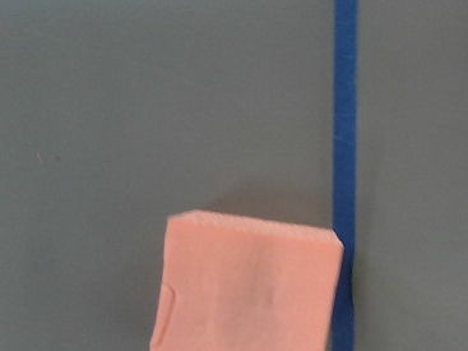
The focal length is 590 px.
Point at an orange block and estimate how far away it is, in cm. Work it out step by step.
Pixel: (239, 342)
Opposite edges: (159, 302), (328, 327)
Span in pixels = √((328 - 159)² + (327 - 302)²) = 171 px
Actual span ≈ 5.7 cm
Depth = focal length × actual span / span in pixels = 590 × 5.7 / 171 = 19.7 cm
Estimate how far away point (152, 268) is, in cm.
25.6
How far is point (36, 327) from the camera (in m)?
0.258
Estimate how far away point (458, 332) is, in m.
0.258
